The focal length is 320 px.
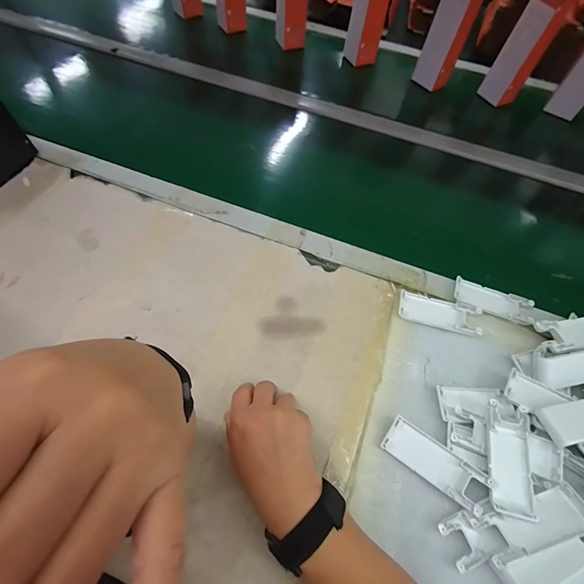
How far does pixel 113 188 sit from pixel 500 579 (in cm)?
66.7

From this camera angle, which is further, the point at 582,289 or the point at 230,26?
the point at 582,289

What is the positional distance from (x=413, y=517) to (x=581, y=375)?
0.843ft

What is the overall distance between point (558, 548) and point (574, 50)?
0.957m

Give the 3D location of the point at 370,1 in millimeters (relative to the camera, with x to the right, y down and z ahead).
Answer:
(158, -582, 648)

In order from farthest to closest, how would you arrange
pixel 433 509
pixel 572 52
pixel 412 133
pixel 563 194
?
1. pixel 563 194
2. pixel 572 52
3. pixel 412 133
4. pixel 433 509

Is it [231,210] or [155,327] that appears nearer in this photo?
[155,327]

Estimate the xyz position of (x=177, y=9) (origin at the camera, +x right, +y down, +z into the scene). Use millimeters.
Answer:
(-288, -711, 815)

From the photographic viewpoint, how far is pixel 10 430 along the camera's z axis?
0.285ft

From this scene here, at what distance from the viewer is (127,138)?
83.0cm

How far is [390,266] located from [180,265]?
1.000 ft

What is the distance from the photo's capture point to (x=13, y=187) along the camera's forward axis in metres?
0.493

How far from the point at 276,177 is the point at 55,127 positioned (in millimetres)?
592

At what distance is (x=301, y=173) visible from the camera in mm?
1039

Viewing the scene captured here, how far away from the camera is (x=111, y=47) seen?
0.719 meters

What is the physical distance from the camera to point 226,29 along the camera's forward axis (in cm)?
78.1

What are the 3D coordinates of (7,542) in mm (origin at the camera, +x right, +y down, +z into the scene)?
(-70, 62, 80)

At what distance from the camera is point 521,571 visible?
28.5 cm

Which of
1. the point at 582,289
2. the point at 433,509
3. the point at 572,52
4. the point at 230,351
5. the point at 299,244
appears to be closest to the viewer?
the point at 433,509

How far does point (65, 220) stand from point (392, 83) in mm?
957

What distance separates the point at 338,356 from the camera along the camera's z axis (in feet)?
1.313

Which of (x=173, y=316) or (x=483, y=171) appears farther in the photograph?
(x=483, y=171)

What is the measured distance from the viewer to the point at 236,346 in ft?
1.339
